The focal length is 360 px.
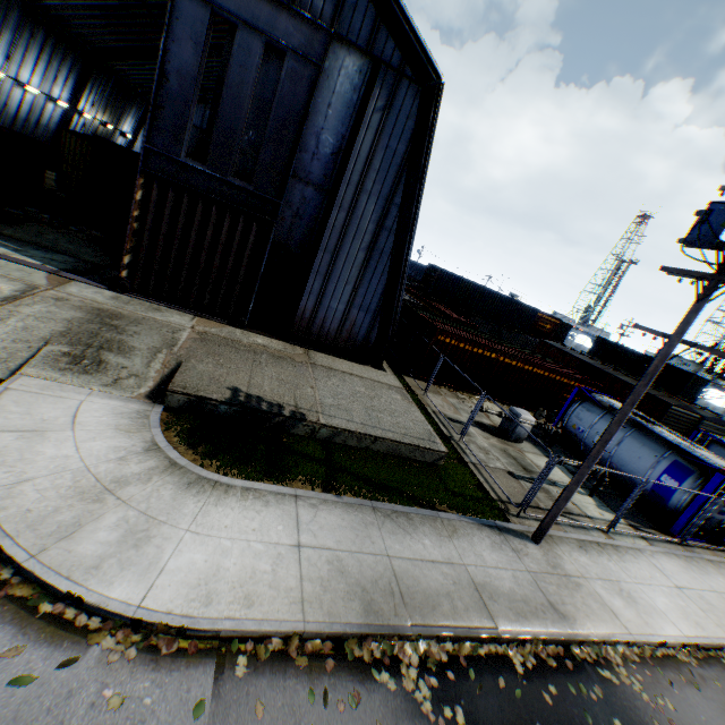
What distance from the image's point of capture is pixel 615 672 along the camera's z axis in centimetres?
706

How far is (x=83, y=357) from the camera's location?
912 cm

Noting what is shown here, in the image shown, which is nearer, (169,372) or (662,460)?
(169,372)

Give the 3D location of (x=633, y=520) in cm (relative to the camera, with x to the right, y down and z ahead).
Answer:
(1003, 584, 1340)

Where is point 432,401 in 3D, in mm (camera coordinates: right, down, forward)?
(3153, 1769, 16406)

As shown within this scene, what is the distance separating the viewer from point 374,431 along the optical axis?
1091cm

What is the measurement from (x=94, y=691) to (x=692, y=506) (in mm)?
17392

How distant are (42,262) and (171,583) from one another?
13.6 meters

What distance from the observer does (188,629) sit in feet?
16.0

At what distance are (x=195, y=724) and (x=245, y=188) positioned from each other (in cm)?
1369

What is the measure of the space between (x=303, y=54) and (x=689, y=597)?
19899mm

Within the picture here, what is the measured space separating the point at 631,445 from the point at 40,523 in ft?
63.0

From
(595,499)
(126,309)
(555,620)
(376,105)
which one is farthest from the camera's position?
(595,499)

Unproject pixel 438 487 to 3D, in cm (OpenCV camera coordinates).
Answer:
(220, 360, 1043)

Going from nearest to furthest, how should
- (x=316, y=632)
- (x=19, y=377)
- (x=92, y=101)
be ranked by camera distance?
1. (x=316, y=632)
2. (x=19, y=377)
3. (x=92, y=101)

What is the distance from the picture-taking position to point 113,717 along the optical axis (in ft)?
13.0

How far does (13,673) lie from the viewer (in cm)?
397

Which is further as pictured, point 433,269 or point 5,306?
point 433,269

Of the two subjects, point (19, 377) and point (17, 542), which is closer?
point (17, 542)

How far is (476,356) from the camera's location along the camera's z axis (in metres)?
19.5

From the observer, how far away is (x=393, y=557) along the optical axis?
7.30 meters

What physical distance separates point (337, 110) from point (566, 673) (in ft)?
53.7

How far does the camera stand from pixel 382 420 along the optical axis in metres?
11.8
